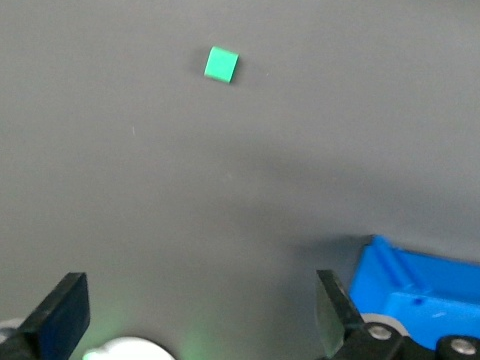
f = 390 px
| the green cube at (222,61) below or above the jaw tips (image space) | above |
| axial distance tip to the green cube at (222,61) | 0.379 metres |
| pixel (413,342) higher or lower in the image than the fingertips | lower |
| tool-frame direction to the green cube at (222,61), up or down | up |
